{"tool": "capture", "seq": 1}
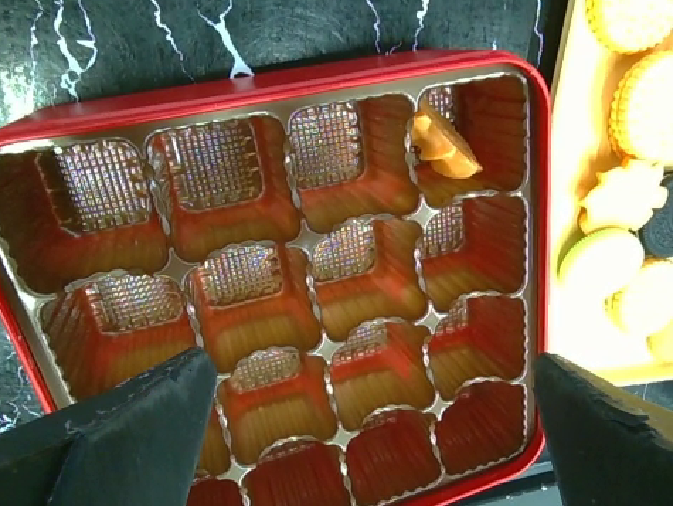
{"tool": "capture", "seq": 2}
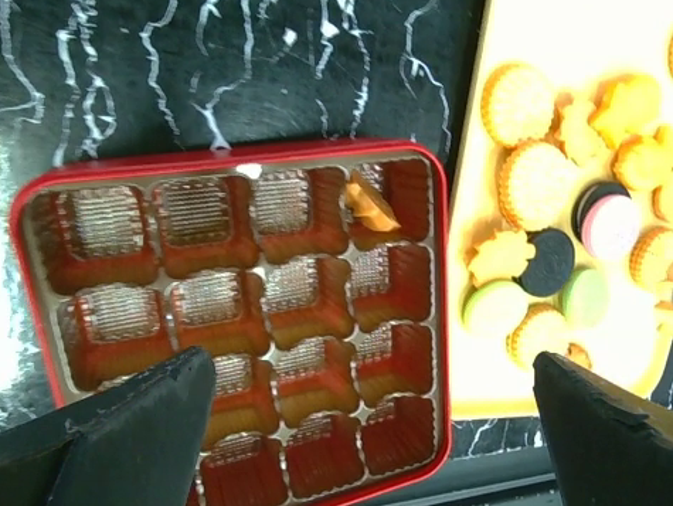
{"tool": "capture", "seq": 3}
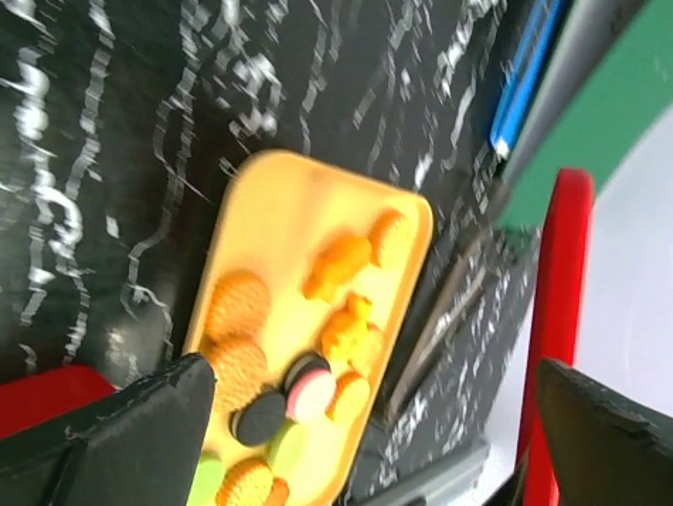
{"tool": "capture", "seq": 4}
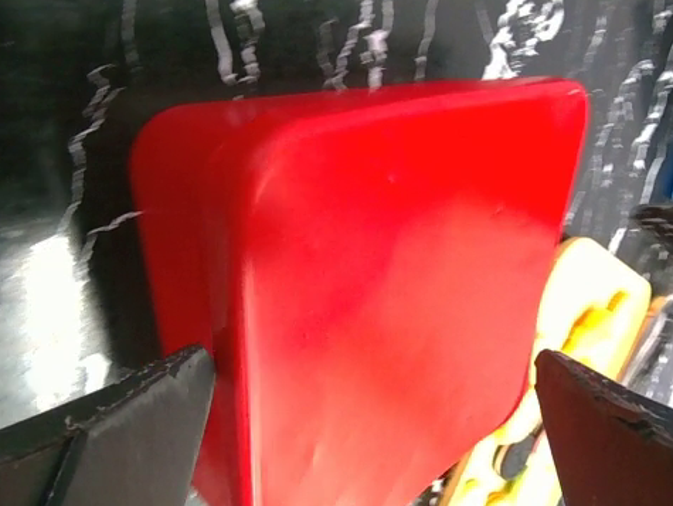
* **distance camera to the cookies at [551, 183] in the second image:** 32 centimetres
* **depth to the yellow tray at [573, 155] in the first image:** 26 centimetres
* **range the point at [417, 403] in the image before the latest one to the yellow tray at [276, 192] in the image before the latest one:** 36 centimetres
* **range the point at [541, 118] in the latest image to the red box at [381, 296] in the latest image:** 10 centimetres
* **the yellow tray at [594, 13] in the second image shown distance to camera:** 34 centimetres
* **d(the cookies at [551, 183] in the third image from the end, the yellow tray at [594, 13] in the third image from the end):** 11 centimetres
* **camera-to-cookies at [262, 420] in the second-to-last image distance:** 40 centimetres
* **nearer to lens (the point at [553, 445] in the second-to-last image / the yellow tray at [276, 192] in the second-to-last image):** the point at [553, 445] in the second-to-last image
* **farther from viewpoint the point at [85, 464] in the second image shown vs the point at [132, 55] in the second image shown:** the point at [132, 55] in the second image shown
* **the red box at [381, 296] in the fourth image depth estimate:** 18 centimetres
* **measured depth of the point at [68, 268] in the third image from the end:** 26 centimetres
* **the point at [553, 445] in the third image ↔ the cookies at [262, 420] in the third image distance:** 30 centimetres
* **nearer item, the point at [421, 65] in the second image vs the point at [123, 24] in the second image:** the point at [123, 24] in the second image
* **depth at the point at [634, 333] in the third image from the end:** 41 centimetres
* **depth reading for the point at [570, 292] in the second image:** 36 centimetres
